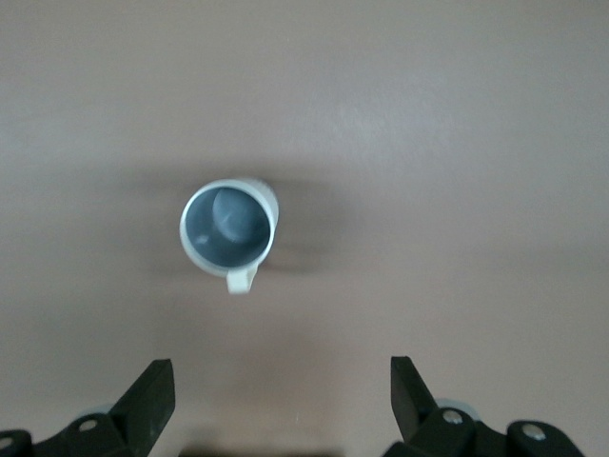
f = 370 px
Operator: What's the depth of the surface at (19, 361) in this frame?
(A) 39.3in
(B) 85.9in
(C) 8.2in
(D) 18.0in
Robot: (D)
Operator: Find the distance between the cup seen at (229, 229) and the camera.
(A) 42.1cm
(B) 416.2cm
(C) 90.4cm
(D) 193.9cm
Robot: (A)
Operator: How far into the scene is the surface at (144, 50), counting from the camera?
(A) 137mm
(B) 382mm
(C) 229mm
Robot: (B)
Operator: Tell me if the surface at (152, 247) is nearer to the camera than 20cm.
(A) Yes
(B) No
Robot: (B)
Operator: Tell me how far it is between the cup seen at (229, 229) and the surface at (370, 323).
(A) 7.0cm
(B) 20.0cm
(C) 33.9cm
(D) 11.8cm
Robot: (B)
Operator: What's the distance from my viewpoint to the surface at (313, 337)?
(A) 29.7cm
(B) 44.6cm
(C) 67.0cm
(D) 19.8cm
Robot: (B)
